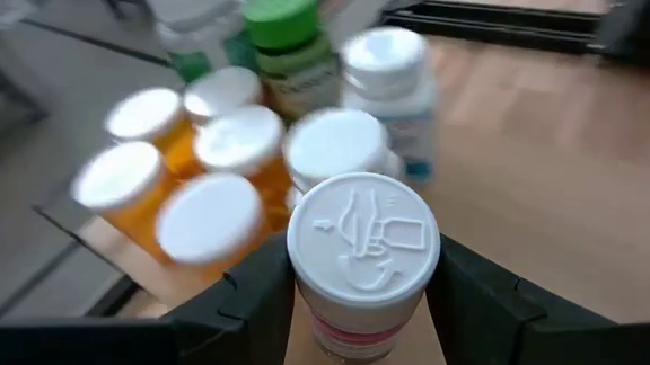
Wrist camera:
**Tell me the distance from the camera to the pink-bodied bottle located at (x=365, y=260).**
~86 millimetres

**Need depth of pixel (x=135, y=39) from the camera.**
~2575 millimetres

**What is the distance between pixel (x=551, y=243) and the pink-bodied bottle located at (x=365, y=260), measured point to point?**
~160 millimetres

